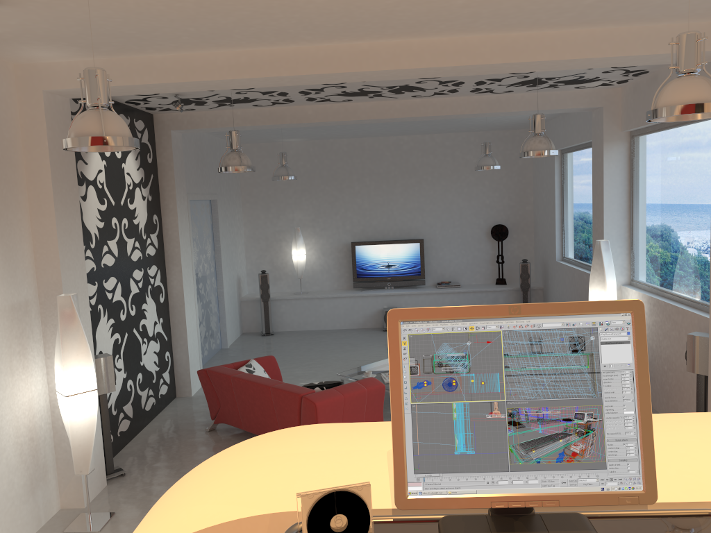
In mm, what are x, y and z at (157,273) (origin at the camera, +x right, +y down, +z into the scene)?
(-2348, 78, 7320)

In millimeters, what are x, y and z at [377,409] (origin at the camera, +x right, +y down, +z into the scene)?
(206, 1351, 5802)

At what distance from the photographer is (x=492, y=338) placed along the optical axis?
1.11 m

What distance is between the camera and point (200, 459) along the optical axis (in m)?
5.83

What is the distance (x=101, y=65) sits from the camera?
457 cm

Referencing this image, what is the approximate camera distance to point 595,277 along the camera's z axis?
22.8 ft

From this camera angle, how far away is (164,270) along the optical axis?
753 centimetres

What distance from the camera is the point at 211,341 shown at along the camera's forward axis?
970cm

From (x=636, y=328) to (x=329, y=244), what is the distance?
1076 cm

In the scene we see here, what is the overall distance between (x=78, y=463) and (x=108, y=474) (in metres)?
0.96

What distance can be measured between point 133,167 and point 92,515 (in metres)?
3.60

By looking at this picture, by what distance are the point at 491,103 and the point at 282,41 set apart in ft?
11.7

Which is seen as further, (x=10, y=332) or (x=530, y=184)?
(x=530, y=184)

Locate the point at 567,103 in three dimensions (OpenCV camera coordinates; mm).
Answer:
(2462, -1890, 7148)

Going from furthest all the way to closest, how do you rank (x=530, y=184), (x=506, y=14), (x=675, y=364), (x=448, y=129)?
(x=530, y=184) → (x=448, y=129) → (x=675, y=364) → (x=506, y=14)

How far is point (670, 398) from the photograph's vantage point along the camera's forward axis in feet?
20.3

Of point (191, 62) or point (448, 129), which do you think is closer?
point (191, 62)

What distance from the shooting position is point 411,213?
11643 millimetres

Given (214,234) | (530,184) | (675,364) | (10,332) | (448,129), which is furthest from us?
(530,184)

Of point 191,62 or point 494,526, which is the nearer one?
point 494,526

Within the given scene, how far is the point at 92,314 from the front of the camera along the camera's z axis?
5.67 m

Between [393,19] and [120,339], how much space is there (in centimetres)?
419

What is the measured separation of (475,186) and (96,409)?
848 cm
